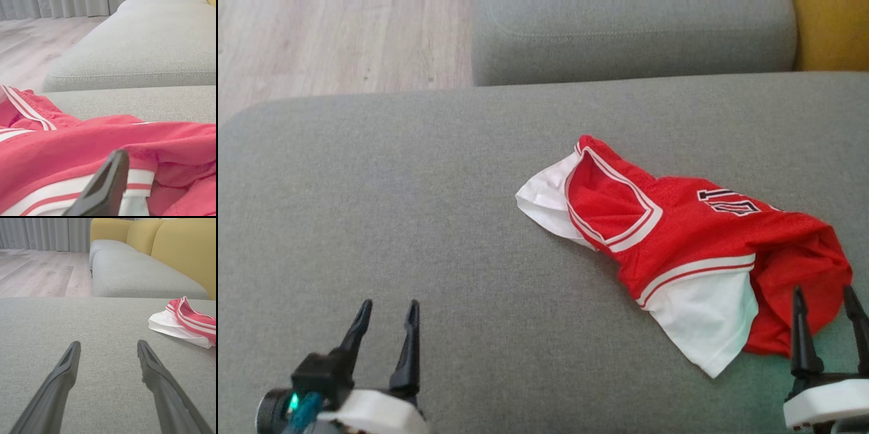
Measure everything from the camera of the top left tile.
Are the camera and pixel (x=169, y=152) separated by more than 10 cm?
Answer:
yes
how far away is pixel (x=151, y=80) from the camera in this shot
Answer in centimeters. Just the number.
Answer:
67.2
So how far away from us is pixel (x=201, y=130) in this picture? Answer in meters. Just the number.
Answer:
0.207
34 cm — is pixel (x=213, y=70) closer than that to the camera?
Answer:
no
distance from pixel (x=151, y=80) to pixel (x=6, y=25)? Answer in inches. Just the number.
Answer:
135.3
